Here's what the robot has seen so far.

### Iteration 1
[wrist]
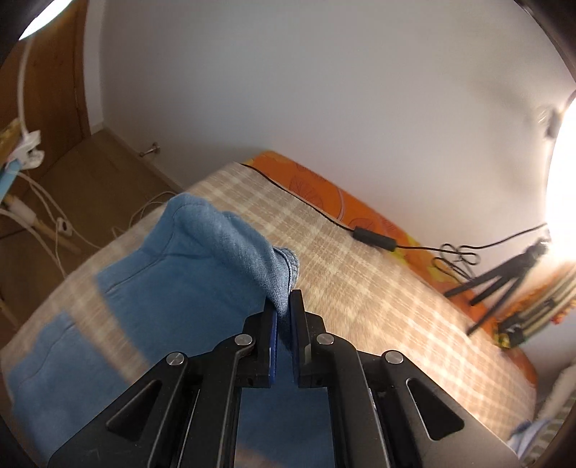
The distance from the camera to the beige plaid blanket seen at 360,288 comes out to 25.8 centimetres.
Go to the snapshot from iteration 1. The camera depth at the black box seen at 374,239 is 30.4 centimetres.

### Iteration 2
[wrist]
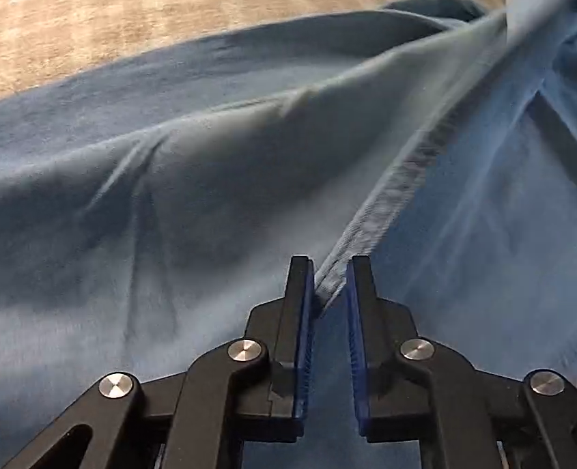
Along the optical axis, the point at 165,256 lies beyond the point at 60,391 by 2.7 centimetres.
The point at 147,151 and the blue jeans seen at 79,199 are 3.1 centimetres apart.

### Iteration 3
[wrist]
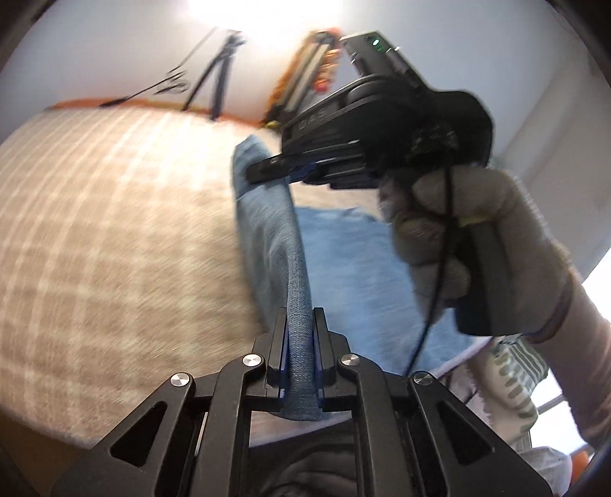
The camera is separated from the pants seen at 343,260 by 27.6 centimetres.
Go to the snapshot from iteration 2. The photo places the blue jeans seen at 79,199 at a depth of 13.9 centimetres.

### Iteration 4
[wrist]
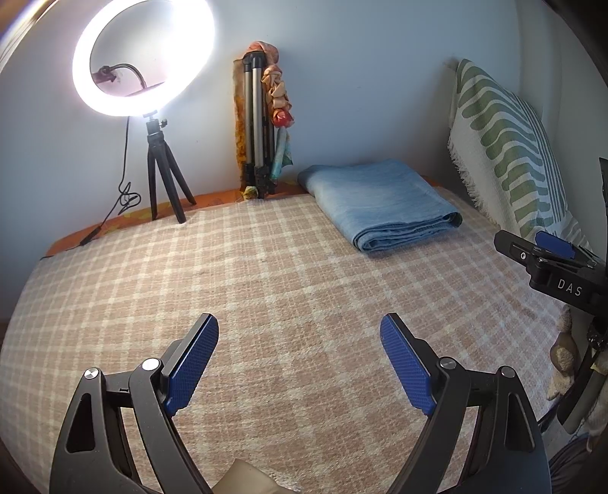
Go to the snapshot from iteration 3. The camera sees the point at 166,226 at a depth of 19.1 centimetres.
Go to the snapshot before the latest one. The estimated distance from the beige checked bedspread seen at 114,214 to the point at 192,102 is 36.1 centimetres.
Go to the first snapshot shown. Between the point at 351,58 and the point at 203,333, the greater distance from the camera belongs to the point at 351,58.
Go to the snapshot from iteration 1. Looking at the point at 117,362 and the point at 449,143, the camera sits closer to the point at 117,362.
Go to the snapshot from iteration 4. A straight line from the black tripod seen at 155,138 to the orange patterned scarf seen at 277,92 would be 20.6 centimetres long.
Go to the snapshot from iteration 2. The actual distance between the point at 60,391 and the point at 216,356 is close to 7.7 centimetres.
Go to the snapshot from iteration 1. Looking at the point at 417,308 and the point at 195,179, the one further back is the point at 195,179.
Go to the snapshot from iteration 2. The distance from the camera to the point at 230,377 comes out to 7.5 centimetres.
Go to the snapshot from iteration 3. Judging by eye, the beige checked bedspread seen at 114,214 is 16.9 centimetres from the camera.
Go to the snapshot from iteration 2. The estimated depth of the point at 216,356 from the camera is 8.1 centimetres.
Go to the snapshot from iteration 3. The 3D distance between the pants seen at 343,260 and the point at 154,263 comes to 20.2 centimetres.
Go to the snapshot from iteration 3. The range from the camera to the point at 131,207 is 18.4 centimetres.
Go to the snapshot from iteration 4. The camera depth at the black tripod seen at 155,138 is 28.7 centimetres.
